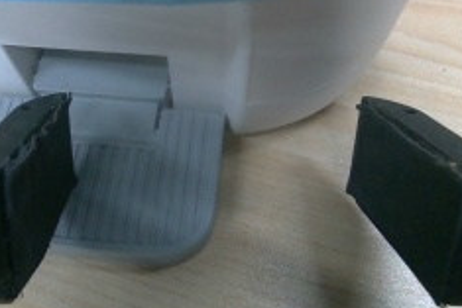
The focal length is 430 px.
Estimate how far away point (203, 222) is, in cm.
10.3
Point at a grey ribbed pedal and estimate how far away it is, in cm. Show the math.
Pixel: (138, 214)
Opposite edges: (130, 262), (144, 139)
Size in the image = √((144 - 130)² + (262 - 139)²) = 124 px
Physical size ≈ 3.1 cm
Depth = focal length · physical size / size in the image = 430 · 3.1 / 124 = 10.8 cm
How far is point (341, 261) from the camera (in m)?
0.106
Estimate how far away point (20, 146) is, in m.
0.071
